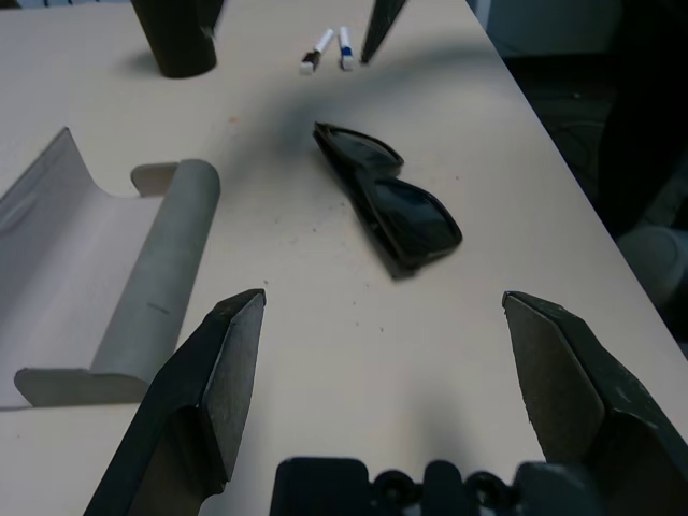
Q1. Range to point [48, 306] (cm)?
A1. I'd estimate 20.8 centimetres.

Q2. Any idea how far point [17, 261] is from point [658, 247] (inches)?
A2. Somewhere around 18.0 inches.

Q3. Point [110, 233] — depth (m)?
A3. 0.252 metres from the camera.

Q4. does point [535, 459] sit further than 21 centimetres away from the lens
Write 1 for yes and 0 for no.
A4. 0

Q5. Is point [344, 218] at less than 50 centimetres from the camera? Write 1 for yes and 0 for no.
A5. 1

